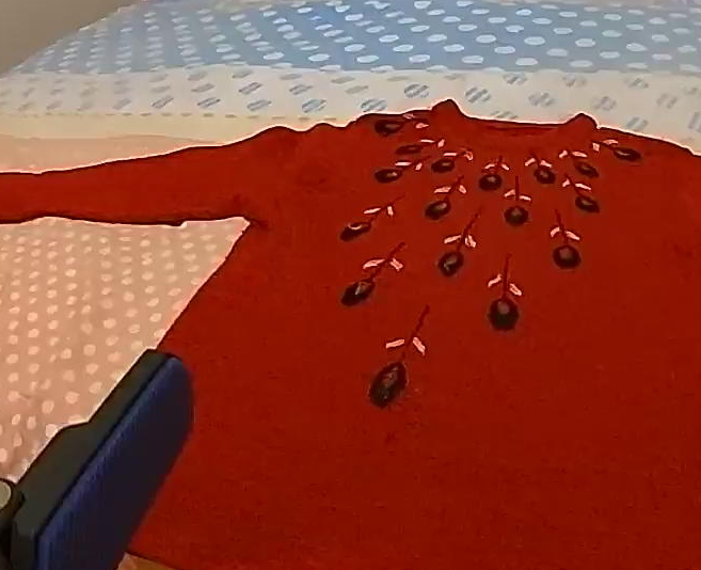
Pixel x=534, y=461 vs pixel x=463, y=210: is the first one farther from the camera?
no
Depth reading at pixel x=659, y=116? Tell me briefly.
Somewhere near 0.619 metres.
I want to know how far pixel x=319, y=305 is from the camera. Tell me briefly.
It's about 0.451 metres away.
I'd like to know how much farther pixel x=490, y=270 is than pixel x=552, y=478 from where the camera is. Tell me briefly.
Close to 0.138 metres.
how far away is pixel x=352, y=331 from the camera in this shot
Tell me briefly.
About 0.426 metres from the camera.
